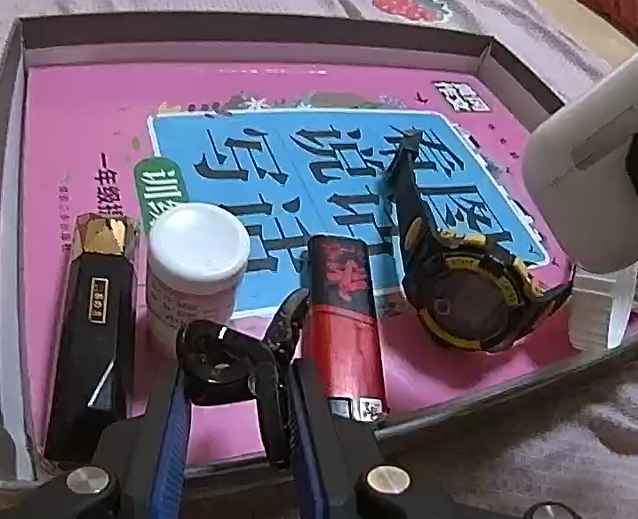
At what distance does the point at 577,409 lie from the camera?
0.200 meters

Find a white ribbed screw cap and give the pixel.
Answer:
(598,312)

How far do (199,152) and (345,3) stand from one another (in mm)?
230

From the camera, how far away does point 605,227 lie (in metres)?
0.124

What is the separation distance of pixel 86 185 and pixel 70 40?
0.095 metres

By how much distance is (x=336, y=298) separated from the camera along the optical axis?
0.598ft

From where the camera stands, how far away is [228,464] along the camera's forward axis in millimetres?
119

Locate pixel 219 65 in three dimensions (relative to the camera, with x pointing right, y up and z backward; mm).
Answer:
(-52, 105, -278)

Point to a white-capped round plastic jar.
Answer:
[198, 276]

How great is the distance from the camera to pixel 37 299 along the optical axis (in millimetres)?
162

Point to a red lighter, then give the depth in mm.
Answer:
[340, 316], 178 mm

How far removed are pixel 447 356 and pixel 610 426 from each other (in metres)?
0.083

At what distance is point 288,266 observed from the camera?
0.200 m

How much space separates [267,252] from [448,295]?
68mm

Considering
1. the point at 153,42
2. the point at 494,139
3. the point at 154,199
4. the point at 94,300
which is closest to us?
the point at 94,300

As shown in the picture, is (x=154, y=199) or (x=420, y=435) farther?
(x=154, y=199)

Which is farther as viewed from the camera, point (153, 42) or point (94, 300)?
point (153, 42)

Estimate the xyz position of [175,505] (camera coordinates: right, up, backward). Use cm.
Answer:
(-2.4, -4.4, -8.8)

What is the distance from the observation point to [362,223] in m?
0.224

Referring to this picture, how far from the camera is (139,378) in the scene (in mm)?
154
